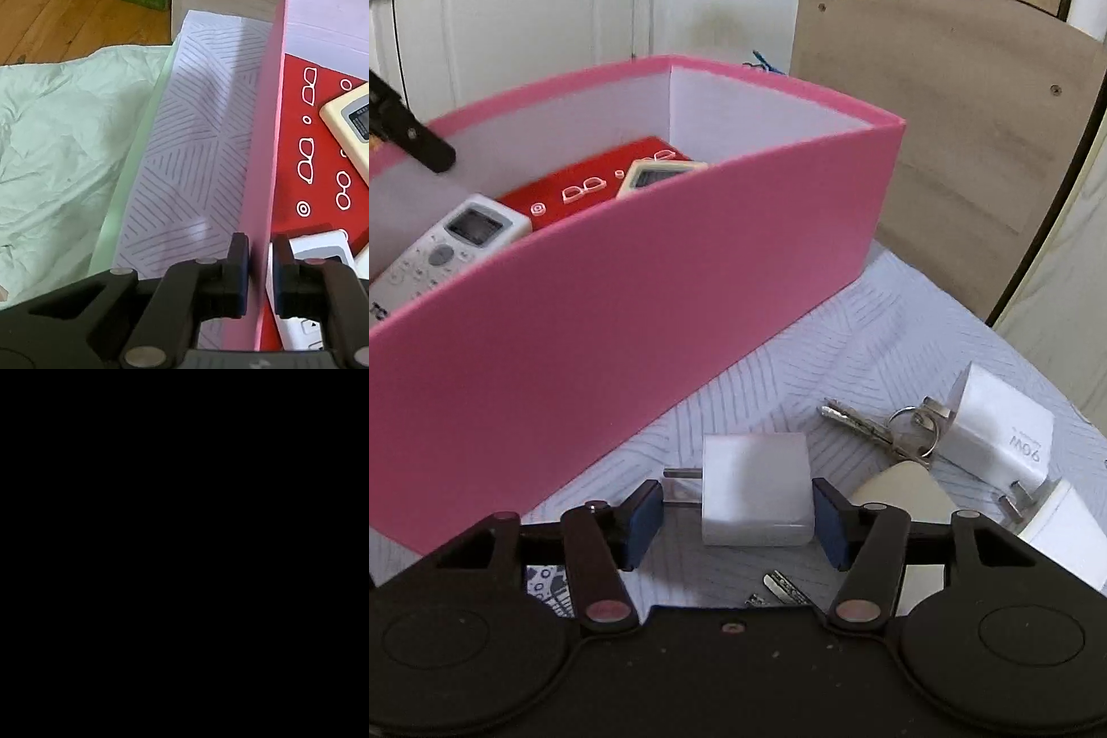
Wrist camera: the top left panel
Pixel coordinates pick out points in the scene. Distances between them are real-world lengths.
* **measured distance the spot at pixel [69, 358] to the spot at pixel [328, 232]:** 17.8 cm.
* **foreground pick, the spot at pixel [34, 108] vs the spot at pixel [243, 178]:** The spot at pixel [243, 178].
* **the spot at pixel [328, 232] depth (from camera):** 20.8 cm.
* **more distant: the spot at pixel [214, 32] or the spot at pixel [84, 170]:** The spot at pixel [84, 170].
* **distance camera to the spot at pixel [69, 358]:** 6.2 cm.
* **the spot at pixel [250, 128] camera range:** 26.9 cm.
